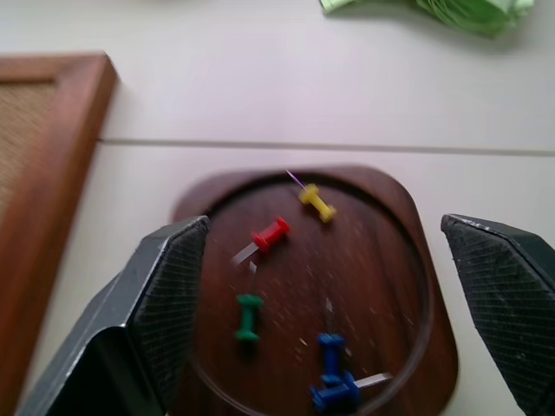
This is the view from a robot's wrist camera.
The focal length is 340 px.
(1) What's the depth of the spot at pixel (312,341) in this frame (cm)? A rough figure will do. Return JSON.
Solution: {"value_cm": 14}
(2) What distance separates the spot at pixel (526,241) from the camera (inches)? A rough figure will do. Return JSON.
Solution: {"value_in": 3}
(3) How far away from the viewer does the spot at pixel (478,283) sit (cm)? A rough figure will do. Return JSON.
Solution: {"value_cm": 8}
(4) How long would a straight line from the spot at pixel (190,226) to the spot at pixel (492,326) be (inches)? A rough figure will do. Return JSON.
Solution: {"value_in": 3}
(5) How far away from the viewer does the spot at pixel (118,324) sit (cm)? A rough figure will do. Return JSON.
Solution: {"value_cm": 5}
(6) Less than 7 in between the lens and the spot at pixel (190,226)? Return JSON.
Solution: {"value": true}
